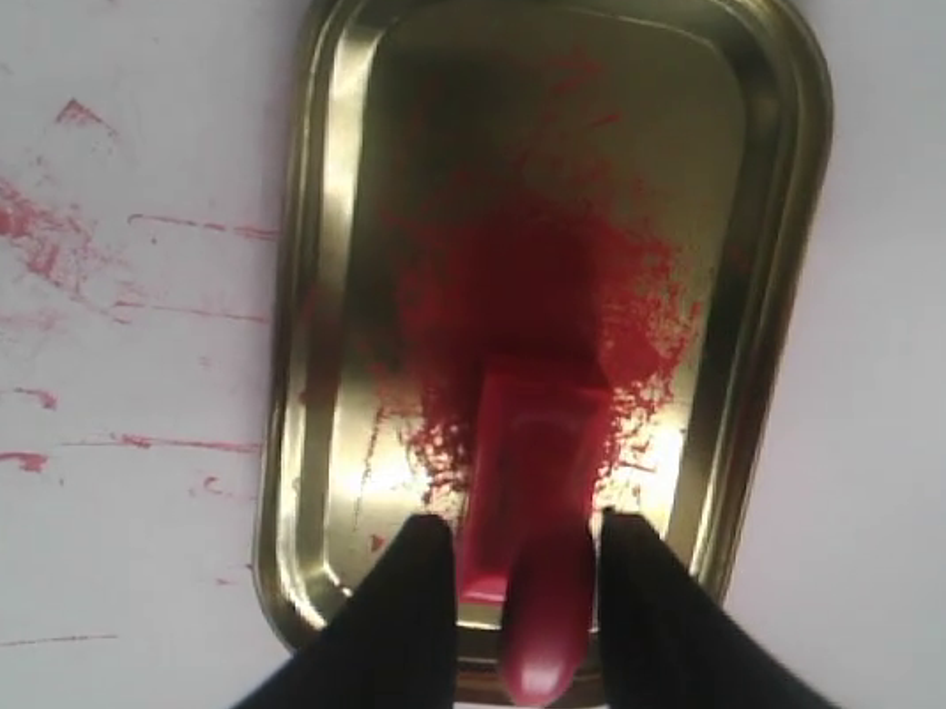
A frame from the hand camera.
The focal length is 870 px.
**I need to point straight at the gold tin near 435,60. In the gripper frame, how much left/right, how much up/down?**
1.4 cm left, 6.5 cm up.

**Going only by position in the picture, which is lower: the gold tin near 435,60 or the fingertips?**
The fingertips.

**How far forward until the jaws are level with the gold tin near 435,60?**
4.5 cm.

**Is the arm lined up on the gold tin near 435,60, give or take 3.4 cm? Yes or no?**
No.

